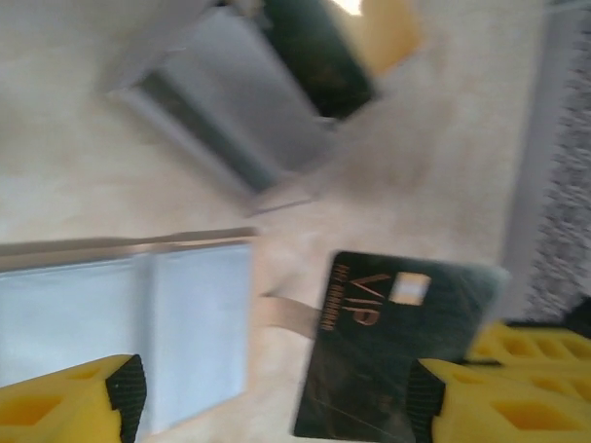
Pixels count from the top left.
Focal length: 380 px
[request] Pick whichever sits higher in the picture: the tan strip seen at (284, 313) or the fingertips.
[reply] the tan strip seen at (284, 313)
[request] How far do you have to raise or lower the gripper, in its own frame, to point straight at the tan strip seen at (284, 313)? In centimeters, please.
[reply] down: 9.1 cm
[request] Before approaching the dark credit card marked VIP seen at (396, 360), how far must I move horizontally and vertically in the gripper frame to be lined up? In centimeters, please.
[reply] right: 4.1 cm, down: 2.2 cm
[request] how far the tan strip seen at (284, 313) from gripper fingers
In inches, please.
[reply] 6.7 in
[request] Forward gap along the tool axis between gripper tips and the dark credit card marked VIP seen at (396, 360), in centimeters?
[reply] 2.8 cm
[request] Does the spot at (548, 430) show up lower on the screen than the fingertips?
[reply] yes
